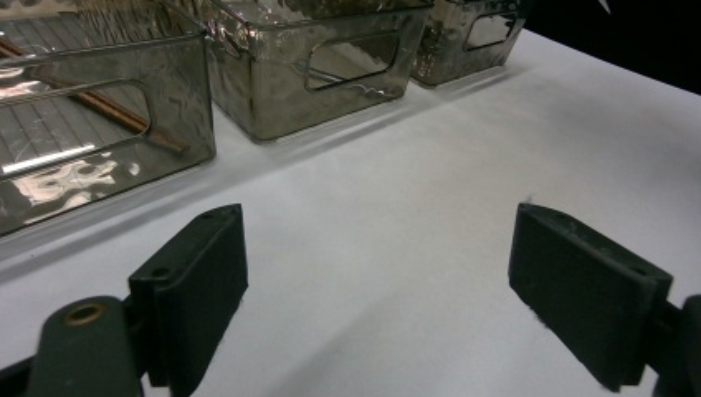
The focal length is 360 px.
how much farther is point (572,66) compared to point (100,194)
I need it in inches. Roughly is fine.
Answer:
Subtracting the depth of point (100,194) from that of point (572,66) gives 11 in.
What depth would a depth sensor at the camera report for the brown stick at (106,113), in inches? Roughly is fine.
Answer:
The brown stick at (106,113) sits 9 in from the camera.
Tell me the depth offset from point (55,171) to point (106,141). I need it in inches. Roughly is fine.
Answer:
Compared with point (55,171), point (106,141) is farther from the lens by 2 in.
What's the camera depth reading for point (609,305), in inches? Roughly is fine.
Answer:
From where the picture was taken, point (609,305) is about 3 in away.
